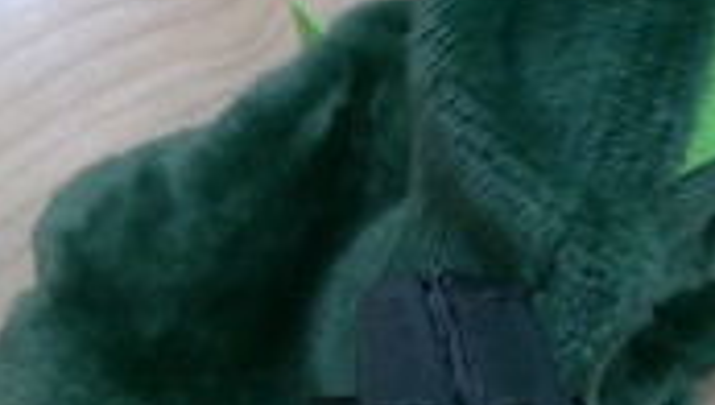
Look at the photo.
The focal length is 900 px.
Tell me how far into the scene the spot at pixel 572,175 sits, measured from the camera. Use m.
0.103
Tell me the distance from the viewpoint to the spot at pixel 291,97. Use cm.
16.3
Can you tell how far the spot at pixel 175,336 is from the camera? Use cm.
14.4
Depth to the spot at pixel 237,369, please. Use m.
0.147
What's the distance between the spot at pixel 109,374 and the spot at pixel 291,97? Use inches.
2.3
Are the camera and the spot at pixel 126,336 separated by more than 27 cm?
no
